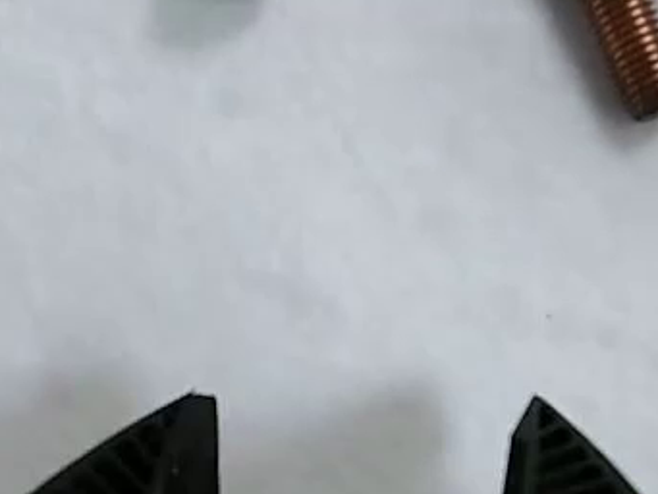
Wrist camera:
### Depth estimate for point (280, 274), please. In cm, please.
14.4

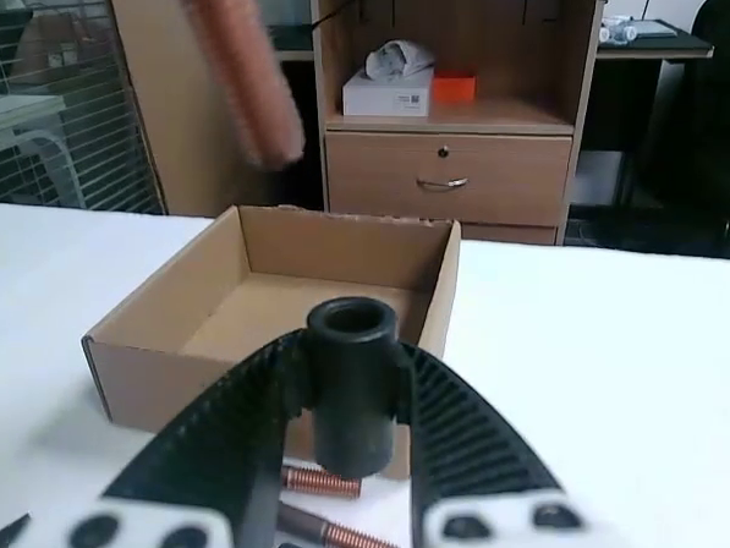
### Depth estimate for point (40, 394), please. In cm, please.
28.1

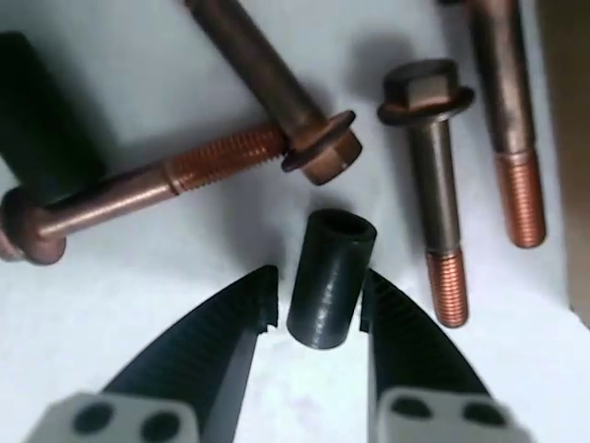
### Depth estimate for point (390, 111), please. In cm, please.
10.0

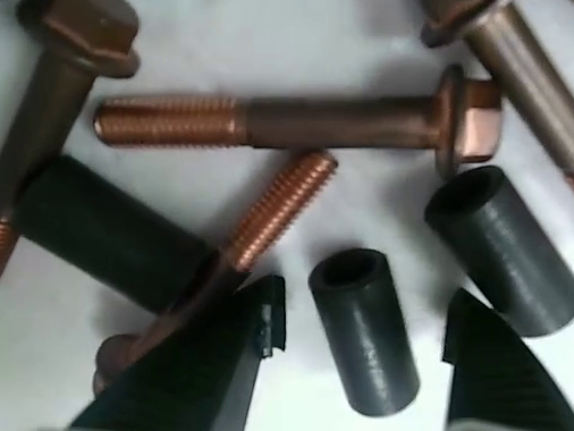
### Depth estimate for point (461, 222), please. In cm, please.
10.0

